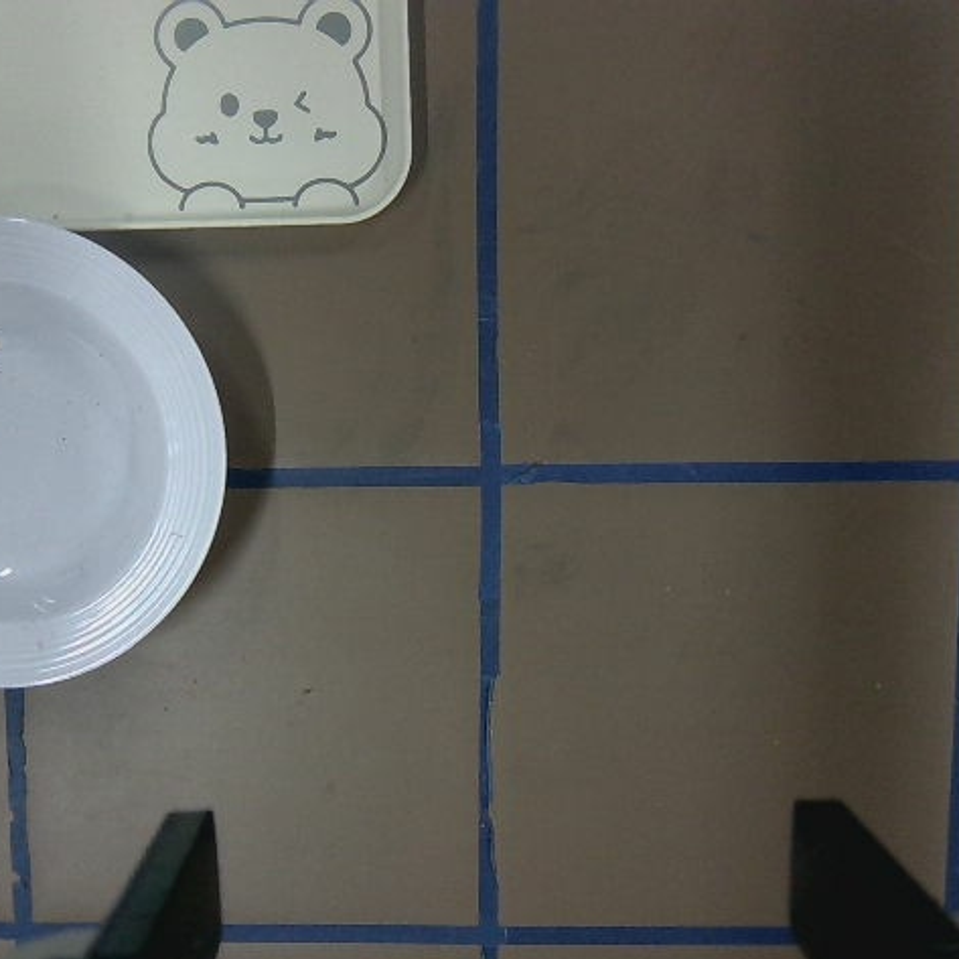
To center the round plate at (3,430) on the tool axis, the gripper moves 226 millimeters to the left and 51 millimeters up.
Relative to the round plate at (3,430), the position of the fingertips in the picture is lower.
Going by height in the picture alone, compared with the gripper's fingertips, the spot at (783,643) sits higher.
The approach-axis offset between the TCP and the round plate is 319 millimeters.
